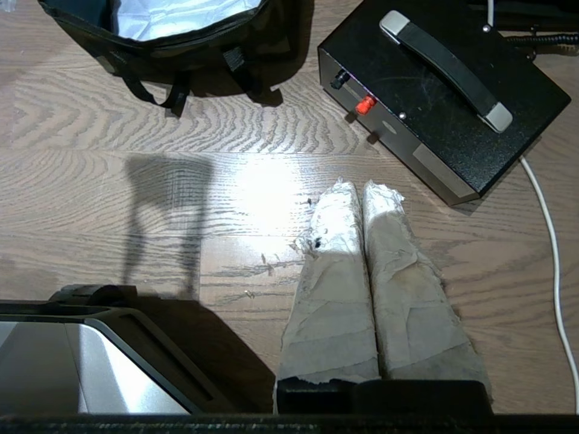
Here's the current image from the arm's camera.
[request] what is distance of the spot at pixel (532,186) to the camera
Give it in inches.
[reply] It's about 22.4 inches away.
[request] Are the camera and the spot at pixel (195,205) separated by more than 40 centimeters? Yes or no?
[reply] Yes.
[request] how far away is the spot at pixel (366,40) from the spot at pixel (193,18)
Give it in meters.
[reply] Best guess: 0.288 meters.
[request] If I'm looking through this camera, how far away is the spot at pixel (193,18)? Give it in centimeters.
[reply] Around 60.8 centimeters.
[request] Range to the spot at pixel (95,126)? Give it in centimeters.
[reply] Roughly 65.3 centimeters.
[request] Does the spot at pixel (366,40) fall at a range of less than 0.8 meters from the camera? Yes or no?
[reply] Yes.
